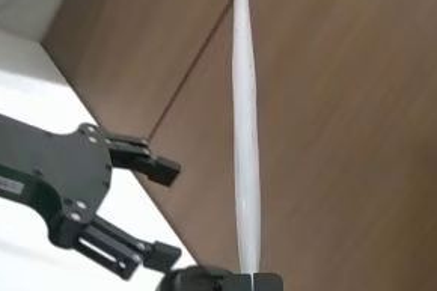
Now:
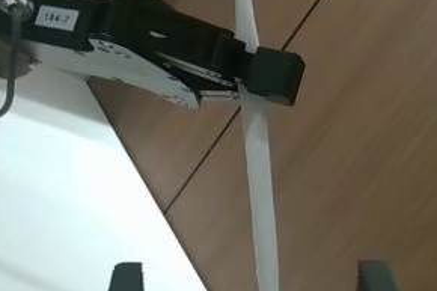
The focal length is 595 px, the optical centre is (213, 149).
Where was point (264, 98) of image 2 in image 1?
moved
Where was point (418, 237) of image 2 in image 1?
[385, 164]
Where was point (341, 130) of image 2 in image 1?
[302, 64]
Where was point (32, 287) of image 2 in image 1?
out of view
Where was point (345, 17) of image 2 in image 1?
out of view
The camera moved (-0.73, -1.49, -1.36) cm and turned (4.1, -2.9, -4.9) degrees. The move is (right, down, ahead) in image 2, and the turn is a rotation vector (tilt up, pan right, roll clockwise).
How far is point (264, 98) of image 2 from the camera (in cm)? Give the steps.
In image 1: it moved, so can't triangulate
Estimated depth ≈ 24.4 cm
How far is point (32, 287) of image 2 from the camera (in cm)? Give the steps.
In image 1: out of view, so can't triangulate
Estimated depth ≈ 51.8 cm
